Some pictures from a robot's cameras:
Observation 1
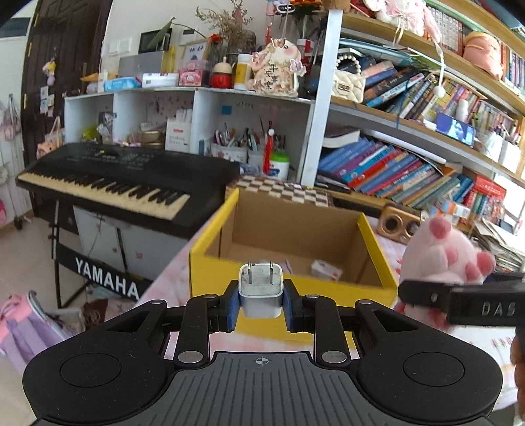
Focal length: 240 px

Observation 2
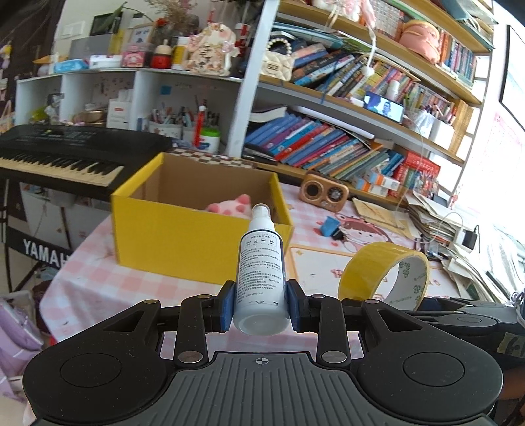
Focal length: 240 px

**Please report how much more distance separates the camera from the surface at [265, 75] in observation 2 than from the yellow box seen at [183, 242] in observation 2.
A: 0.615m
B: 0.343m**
B: 0.343m

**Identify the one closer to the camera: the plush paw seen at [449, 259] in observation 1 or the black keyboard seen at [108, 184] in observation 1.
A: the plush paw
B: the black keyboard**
A: the plush paw

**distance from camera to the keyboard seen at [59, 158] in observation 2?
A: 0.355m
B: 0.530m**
B: 0.530m

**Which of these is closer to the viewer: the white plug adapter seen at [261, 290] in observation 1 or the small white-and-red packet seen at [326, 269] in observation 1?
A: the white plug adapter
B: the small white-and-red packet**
A: the white plug adapter

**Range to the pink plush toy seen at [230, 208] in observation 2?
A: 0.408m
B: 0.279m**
A: 0.408m

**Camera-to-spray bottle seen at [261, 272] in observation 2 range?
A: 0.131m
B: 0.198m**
A: 0.131m

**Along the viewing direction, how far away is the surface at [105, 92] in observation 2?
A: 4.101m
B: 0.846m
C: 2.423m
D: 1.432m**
B: 0.846m

